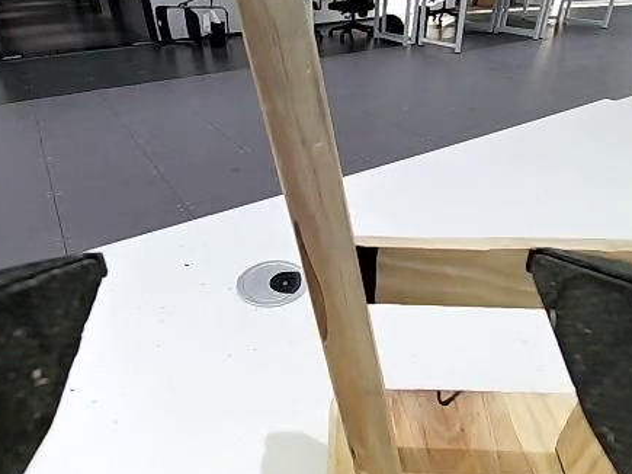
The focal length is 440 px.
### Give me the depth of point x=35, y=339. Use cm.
approximately 7.9 cm

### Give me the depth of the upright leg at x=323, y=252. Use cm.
approximately 12.5 cm

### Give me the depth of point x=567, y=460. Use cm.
approximately 19.6 cm

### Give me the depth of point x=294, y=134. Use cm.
approximately 11.2 cm

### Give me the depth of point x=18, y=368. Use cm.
approximately 7.4 cm

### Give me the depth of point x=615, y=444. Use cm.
approximately 6.7 cm

